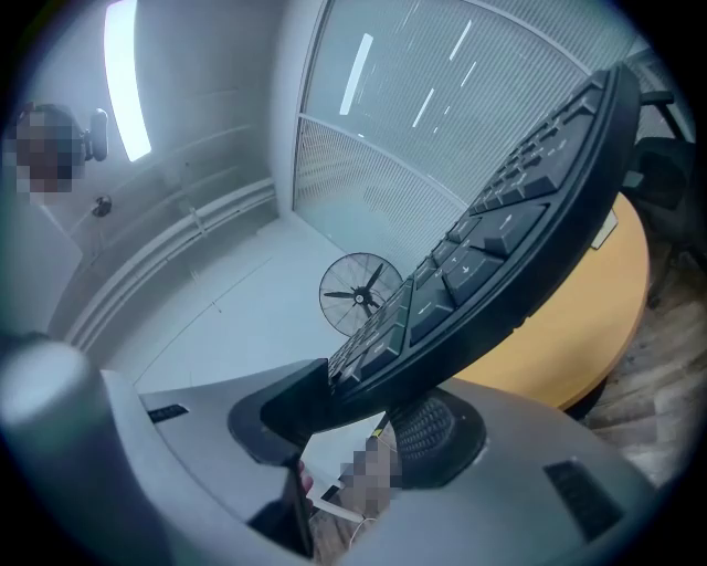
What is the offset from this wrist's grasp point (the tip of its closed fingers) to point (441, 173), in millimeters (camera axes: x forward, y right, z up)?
(705, 518, 691)

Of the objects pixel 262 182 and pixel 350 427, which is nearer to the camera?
pixel 350 427

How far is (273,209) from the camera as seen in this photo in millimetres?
2110

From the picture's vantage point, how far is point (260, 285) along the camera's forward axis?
5.394 ft

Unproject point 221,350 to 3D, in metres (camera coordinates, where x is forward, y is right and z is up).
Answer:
(1.250, -1.223, -0.636)

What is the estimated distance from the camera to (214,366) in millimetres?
1173

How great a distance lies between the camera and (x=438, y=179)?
2.783ft

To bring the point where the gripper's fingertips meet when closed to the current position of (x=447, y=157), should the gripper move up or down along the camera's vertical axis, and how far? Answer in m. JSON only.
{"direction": "up", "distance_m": 0.746}

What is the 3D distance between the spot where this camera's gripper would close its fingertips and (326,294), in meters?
1.382

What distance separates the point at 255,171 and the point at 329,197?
1232 mm

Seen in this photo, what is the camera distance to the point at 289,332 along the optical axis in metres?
1.516

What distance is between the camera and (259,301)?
156.7 centimetres

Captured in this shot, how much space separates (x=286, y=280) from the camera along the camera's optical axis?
5.718ft

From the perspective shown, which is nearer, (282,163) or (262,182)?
(282,163)

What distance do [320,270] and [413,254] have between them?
1.026 metres

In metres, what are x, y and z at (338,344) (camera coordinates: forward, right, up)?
(1.590, -0.149, -0.612)

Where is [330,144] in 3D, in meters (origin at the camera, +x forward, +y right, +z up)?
(1.076, -0.177, 1.068)

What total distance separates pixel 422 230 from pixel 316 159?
107.3 centimetres

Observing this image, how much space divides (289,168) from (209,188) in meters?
1.003

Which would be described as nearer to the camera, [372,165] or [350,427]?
[372,165]

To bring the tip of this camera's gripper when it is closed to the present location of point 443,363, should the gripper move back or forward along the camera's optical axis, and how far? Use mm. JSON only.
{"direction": "back", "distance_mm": 51}

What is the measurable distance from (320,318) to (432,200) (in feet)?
4.612

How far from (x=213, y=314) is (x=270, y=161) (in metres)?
1.748

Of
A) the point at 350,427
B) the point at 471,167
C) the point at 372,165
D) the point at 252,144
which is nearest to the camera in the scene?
the point at 471,167

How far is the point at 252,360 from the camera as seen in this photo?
1.300 meters

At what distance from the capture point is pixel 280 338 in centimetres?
146.3

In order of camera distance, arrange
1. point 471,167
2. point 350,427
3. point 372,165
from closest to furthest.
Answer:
point 471,167
point 372,165
point 350,427
